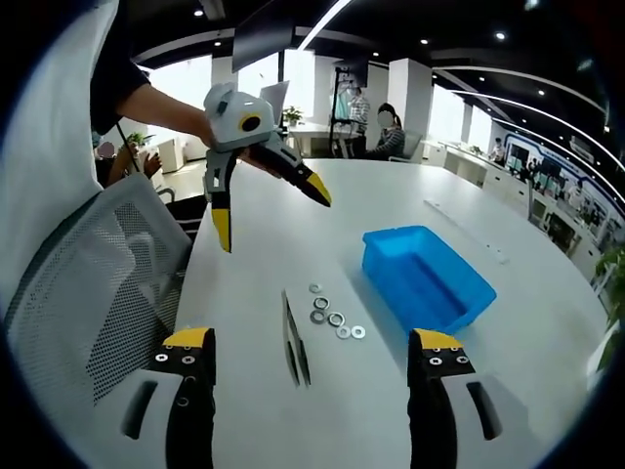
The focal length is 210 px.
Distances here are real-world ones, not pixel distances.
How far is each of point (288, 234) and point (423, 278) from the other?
23.1cm

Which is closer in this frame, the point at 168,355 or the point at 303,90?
the point at 168,355

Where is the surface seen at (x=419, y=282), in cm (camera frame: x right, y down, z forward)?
(15.1, 6.3, 26.4)

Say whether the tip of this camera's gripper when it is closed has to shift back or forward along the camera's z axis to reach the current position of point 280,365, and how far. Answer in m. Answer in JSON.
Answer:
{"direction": "forward", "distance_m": 0.042}

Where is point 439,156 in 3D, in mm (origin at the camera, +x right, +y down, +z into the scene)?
(1954, -1275, 2589)

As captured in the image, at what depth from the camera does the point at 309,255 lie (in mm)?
309

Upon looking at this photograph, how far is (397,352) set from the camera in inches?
7.07

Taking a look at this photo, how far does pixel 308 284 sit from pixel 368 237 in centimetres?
9.8

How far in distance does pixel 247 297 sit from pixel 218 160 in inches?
6.74

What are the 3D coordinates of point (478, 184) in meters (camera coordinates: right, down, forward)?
(2.734, -0.914, 2.549)

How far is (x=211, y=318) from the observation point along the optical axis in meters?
0.203

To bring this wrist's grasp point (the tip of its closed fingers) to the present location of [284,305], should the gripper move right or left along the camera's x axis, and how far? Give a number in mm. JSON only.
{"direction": "left", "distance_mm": 38}

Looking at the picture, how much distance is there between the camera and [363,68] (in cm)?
137.0

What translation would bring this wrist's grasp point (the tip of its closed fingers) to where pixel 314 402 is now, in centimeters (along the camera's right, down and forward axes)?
(-0.3, 8.0, 1.3)

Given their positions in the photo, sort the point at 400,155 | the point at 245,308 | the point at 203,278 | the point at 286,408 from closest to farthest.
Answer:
the point at 286,408 < the point at 245,308 < the point at 203,278 < the point at 400,155

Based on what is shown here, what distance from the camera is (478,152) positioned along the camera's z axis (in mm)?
3693

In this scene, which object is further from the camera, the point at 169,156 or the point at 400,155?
the point at 169,156

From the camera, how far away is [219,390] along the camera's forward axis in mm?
136

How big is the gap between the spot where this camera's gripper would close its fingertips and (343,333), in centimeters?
8.9

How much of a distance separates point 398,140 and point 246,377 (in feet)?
7.674

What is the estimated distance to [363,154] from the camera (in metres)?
2.142

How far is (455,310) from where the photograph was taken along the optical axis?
21.8 centimetres

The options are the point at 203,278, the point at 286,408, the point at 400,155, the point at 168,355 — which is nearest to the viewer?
the point at 168,355

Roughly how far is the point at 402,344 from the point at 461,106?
6.624 metres

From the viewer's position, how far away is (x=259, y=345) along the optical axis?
18.3 cm

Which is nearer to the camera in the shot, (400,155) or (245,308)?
(245,308)

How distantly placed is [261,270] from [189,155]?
15.372 feet
